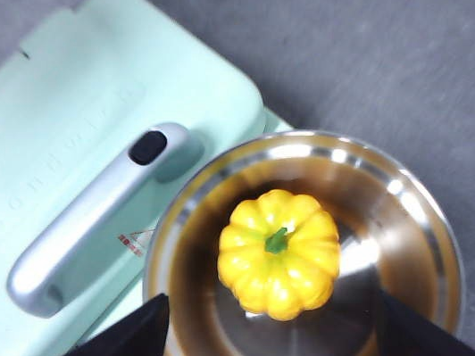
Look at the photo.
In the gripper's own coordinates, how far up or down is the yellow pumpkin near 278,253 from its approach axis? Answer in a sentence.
For the arm to point straight at the yellow pumpkin near 278,253, its up/down shift in the gripper frame is 0.037 m down.
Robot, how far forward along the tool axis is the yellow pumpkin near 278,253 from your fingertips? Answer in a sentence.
Projected onto the approach axis, the distance from the fingertips to the yellow pumpkin near 278,253 comes to 0.105 m.
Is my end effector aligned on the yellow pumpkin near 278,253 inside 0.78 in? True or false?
False
